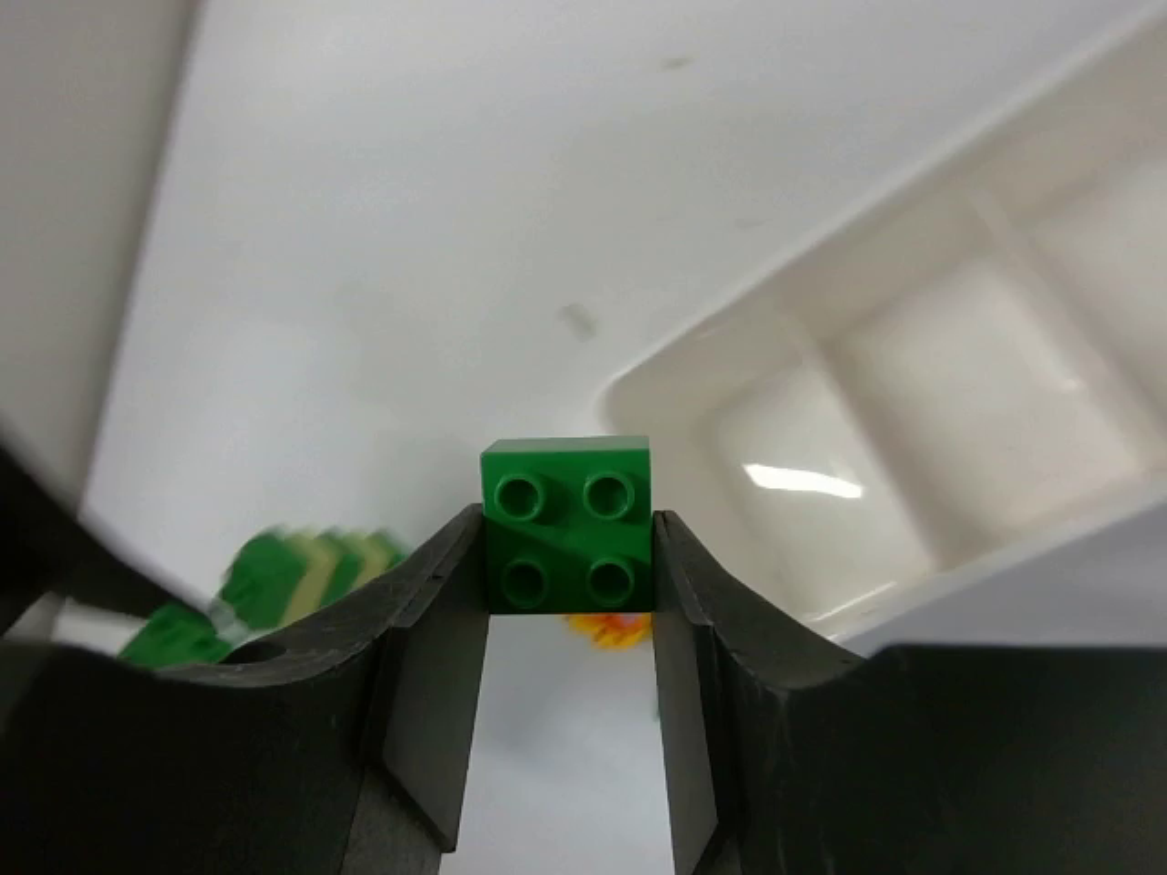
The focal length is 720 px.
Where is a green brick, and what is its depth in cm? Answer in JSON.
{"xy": [566, 500], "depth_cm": 13.0}
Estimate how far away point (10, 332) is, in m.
0.660
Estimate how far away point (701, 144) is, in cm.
42.5
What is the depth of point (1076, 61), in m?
0.330
